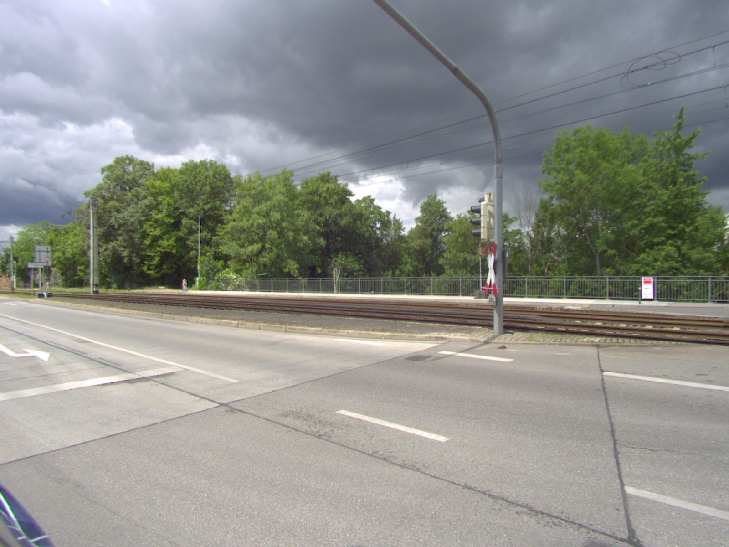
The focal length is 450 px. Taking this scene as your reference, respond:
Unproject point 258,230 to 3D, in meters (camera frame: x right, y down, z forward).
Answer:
(-10.62, -4.13, 45.23)

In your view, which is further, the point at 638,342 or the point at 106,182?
the point at 106,182

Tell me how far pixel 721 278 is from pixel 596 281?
577 cm

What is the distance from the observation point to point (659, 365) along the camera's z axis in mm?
7203

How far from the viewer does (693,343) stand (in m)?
8.52

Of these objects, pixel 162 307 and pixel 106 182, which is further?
pixel 106 182

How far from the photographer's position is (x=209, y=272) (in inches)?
1838

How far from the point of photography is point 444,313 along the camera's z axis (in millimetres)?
15897

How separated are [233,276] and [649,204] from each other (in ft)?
119

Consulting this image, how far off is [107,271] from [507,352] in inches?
2691

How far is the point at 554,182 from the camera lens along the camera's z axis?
2620 centimetres

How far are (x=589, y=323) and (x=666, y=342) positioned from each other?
4.68 m

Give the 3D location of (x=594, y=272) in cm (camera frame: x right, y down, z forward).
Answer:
(1312, -4, 2605)

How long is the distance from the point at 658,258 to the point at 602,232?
3.47 meters

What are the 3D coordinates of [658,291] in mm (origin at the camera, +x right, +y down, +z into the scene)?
(14132, 872, 21961)

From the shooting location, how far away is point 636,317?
1336 cm

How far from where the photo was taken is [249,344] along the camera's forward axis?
10749mm

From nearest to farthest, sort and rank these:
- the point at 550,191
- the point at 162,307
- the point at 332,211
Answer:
the point at 162,307, the point at 550,191, the point at 332,211

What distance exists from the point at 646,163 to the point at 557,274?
318 inches

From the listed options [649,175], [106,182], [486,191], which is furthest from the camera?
[106,182]

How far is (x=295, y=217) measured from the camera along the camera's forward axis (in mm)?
48214

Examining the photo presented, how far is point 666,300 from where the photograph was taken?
21584 millimetres

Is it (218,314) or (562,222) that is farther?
(562,222)
